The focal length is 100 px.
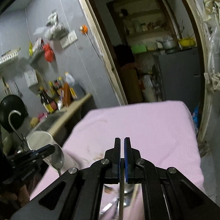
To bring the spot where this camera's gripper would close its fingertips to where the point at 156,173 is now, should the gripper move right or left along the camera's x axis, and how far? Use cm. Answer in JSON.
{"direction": "right", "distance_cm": 1.9}

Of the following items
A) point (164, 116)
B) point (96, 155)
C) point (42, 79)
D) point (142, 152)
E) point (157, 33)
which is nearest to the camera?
point (142, 152)

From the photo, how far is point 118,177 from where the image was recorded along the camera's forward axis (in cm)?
6.6

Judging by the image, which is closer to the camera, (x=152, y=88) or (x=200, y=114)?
(x=200, y=114)

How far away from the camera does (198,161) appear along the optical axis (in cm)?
15.1

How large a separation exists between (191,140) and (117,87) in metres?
0.643

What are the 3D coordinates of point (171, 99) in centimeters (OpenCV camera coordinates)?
(67.7, -12.4, 100.1)

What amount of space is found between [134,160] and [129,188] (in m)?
0.157

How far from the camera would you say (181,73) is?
808 mm

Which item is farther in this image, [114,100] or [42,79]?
[42,79]

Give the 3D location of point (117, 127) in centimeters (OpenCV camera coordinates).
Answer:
(2.5, 6.2, 36.5)

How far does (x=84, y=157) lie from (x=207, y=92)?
2.857 ft

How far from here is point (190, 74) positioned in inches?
30.46

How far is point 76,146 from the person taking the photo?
361 mm

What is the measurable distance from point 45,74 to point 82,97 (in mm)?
573

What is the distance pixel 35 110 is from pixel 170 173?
3.809ft

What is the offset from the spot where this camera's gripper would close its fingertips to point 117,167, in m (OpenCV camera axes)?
(-0.009, 0.004, -0.053)

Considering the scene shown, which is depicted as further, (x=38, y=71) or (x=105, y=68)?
(x=38, y=71)

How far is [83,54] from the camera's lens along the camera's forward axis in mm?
693

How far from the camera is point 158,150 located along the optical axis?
23.2 cm

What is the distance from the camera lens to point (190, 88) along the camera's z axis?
0.851 metres

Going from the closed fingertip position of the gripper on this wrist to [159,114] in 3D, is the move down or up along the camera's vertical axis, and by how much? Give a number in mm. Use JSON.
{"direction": "up", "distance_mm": 26}

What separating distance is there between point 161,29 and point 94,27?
4.814 feet

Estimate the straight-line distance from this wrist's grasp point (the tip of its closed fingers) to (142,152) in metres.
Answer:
0.156

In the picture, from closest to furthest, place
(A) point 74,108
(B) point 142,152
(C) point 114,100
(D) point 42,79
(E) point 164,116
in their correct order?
(B) point 142,152 < (E) point 164,116 < (A) point 74,108 < (C) point 114,100 < (D) point 42,79

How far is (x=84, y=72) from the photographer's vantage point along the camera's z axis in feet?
2.568

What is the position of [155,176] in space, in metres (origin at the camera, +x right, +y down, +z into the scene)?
(0.031, 0.046, 0.057)
